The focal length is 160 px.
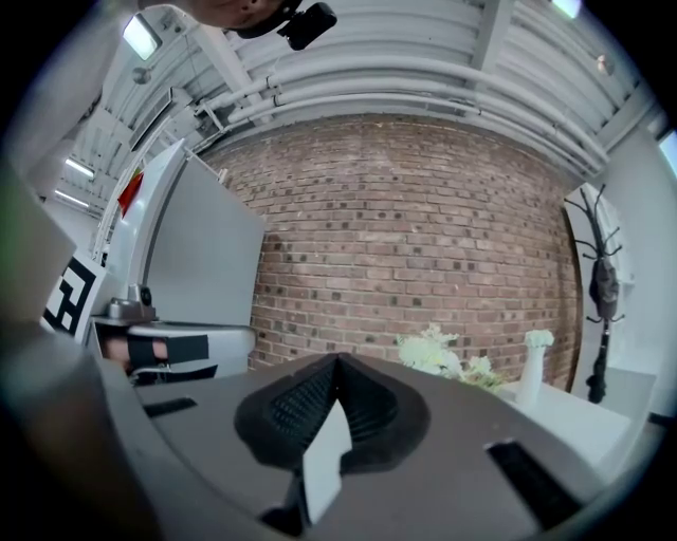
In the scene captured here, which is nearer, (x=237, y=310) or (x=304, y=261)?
(x=237, y=310)

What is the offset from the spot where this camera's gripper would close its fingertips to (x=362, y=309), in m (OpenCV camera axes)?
(0.109, 0.115, 0.586)

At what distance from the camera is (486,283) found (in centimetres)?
61.0

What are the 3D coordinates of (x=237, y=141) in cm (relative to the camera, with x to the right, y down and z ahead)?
(-100.3, -128.7, 115.8)

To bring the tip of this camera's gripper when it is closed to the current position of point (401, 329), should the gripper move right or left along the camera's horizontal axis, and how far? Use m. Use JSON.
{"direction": "right", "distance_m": 0.277}

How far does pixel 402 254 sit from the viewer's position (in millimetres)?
707

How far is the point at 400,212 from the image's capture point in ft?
2.442

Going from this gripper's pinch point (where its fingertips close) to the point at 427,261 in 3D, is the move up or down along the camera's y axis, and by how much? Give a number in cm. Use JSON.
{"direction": "up", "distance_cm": 9.8}

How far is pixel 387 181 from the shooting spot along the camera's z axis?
789 millimetres

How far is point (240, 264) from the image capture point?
0.623 meters

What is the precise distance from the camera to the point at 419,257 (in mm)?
691

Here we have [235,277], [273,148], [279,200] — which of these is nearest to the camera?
[235,277]

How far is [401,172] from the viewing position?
2.578 feet

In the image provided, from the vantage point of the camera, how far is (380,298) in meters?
0.688

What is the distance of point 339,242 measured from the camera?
76.7cm

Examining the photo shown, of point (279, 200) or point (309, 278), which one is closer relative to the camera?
point (309, 278)

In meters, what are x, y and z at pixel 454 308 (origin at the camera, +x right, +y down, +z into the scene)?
(0.519, 0.167, 0.622)

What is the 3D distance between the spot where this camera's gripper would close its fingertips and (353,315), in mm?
609

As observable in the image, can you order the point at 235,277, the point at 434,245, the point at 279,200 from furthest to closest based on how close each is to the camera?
the point at 279,200, the point at 434,245, the point at 235,277

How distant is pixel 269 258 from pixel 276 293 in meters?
0.195

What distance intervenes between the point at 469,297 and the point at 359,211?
2.215 ft

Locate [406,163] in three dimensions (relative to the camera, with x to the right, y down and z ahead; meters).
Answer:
(0.395, -0.633, 0.792)

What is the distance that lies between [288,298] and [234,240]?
363 mm

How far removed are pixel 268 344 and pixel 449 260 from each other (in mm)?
976

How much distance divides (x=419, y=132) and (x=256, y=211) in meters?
1.219

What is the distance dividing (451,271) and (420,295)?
0.631 ft

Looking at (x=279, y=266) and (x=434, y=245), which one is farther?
(x=279, y=266)
